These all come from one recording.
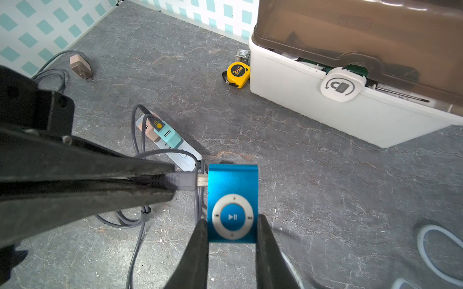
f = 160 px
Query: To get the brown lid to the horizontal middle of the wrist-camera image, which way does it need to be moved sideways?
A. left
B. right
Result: A
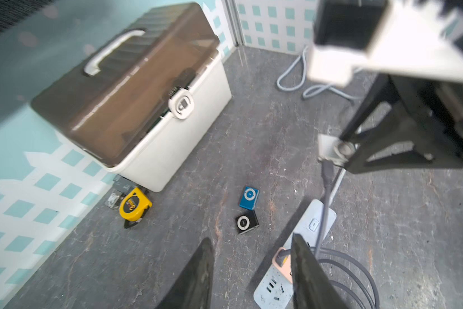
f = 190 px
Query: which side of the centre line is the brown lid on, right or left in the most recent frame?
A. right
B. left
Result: B
